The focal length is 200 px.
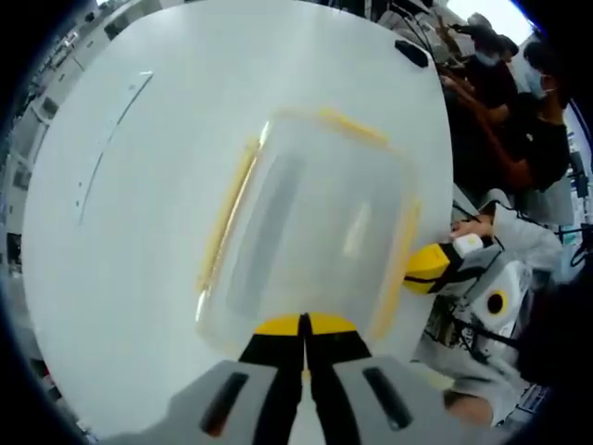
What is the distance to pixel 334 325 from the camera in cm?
8.4

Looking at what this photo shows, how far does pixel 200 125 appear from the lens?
0.647ft

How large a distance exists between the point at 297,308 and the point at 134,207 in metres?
0.227

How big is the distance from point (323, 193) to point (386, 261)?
0.347 ft

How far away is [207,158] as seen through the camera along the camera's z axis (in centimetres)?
19.4

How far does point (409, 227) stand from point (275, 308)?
18.0 centimetres

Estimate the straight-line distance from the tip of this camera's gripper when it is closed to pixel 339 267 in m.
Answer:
0.085

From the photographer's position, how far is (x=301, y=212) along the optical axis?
199mm

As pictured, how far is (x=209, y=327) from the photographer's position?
0.172 meters

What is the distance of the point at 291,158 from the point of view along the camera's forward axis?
20.5cm

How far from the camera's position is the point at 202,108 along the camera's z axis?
0.200 meters

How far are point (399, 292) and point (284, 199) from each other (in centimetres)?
17.3

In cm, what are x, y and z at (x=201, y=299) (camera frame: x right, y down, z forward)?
(-10.4, 8.2, 17.5)

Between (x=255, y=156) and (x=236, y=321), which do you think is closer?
(x=236, y=321)

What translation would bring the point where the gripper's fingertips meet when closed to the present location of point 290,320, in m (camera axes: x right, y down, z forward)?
(-0.002, 0.001, -0.031)

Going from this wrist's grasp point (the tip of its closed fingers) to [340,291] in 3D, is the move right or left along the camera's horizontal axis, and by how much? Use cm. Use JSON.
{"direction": "right", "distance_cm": 4.5}

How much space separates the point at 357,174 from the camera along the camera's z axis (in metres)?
0.212

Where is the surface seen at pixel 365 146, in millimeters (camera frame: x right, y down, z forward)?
(80, -91, 218)

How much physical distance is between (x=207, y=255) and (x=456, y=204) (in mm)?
616

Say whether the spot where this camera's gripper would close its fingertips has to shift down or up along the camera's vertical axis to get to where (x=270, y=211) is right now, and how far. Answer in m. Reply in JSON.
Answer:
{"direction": "up", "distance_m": 0.060}

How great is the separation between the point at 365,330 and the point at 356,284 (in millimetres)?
61

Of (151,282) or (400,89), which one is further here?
(400,89)

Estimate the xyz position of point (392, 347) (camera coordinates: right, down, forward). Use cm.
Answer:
(11.9, 16.2, 19.3)

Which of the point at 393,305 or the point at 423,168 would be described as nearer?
the point at 393,305

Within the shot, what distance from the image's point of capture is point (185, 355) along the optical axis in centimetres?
16.2
